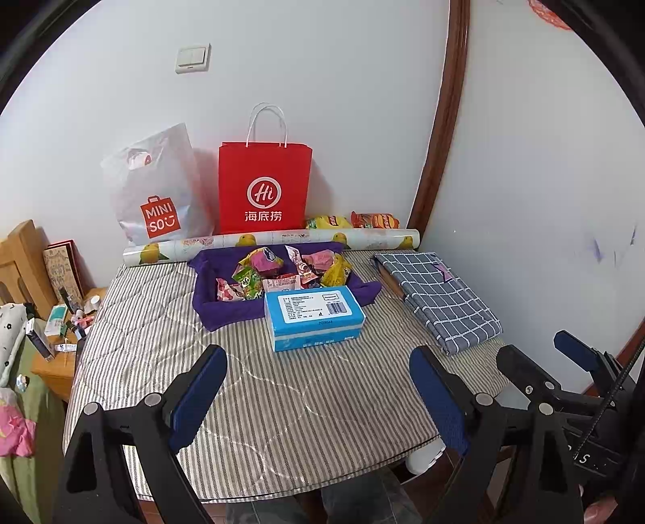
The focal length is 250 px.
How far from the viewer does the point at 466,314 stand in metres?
0.513

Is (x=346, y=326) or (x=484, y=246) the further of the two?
(x=484, y=246)

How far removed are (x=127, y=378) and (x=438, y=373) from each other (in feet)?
1.371

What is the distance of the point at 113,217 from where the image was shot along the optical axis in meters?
0.544

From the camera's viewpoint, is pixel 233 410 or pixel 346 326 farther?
pixel 346 326

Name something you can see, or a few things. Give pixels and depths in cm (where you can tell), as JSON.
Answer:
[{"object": "purple fabric tray", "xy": [219, 308], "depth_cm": 40.3}, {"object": "folded checked cloth", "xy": [439, 300], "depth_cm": 52.8}, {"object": "red paper bag", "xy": [264, 187], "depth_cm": 56.4}, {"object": "cluttered wooden stand", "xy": [55, 367]}, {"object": "printed paper roll", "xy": [278, 241], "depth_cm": 60.8}, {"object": "white Miniso bag", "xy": [155, 189], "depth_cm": 44.1}]

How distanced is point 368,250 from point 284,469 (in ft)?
2.030

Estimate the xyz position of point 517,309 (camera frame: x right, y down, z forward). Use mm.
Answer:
(557, 82, 527)

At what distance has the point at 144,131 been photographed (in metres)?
0.445

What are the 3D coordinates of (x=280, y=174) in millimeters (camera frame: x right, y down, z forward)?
(-92, -256, 557)

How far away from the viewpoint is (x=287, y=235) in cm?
61.4

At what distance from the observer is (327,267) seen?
0.545 meters

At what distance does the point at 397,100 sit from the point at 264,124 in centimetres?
42.3

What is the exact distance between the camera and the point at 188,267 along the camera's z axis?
0.541 m

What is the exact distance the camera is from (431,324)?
0.466 m

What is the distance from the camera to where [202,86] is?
0.433m

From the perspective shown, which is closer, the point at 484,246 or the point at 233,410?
the point at 233,410

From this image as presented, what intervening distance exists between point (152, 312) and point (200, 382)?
1.400ft
